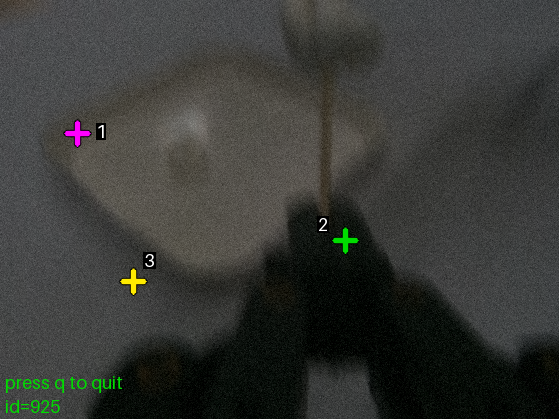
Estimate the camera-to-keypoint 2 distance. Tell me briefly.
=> It's roughly 0.087 meters from the lens.
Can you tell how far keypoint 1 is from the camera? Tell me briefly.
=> Depth: 0.222 meters.
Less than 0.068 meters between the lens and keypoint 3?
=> no
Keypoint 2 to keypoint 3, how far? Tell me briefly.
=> Roughly 0.115 meters.
